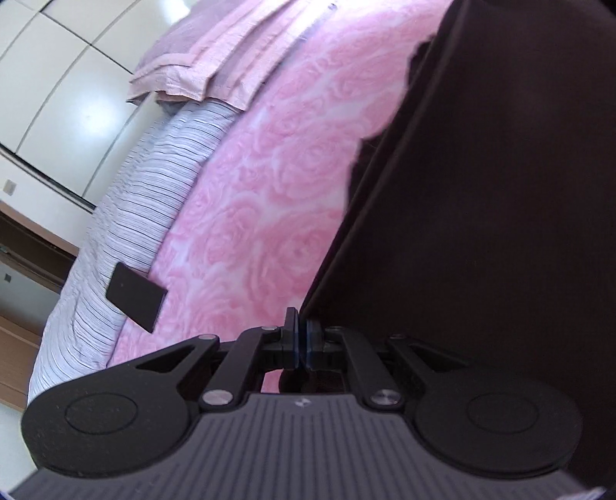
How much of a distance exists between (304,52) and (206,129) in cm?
27.8

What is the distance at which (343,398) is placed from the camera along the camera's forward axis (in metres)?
0.061

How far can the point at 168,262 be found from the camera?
0.445 meters

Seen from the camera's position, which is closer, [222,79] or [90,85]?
[222,79]

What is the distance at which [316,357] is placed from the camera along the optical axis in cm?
10.0

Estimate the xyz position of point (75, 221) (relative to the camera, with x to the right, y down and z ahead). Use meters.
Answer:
(-1.514, -0.191, 1.438)

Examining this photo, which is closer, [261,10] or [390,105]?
[390,105]

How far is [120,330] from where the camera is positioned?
18.37 inches

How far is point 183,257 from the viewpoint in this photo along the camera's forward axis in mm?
414

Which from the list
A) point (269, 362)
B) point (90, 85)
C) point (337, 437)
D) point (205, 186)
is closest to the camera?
point (337, 437)

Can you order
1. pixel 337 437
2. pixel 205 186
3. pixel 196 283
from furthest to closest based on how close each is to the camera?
1. pixel 205 186
2. pixel 196 283
3. pixel 337 437

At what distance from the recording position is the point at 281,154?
35.7 cm

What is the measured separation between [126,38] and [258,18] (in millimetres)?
1637

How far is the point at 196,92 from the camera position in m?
0.460

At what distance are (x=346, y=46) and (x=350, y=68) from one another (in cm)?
10.8

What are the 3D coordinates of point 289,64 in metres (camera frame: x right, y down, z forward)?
(-0.033, -0.415, 0.540)

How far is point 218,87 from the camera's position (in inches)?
18.92

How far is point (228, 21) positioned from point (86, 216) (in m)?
1.683

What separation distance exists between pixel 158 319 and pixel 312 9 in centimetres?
76.2

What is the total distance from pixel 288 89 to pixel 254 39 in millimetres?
172

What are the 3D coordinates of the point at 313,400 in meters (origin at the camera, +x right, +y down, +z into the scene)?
(0.002, 0.035, 0.061)

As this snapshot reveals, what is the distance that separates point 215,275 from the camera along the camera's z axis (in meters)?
0.327

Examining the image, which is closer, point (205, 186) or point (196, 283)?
point (196, 283)
